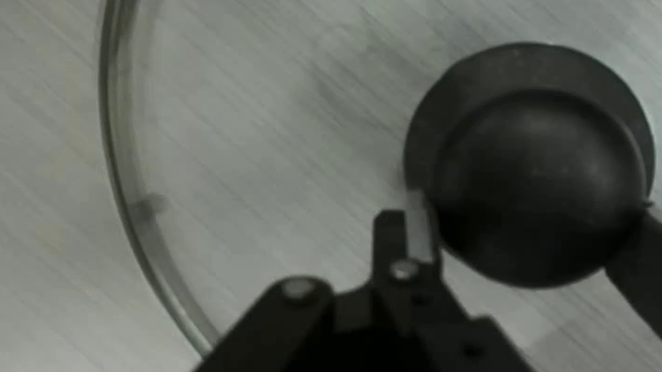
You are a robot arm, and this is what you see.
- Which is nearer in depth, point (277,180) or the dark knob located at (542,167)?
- The dark knob located at (542,167).
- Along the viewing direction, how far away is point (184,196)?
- 24.4 cm.
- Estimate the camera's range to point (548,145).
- 15.2 cm.
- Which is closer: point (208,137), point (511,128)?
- Point (511,128).
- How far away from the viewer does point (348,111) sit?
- 21.9 cm.
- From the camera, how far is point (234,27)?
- 22.1 cm.
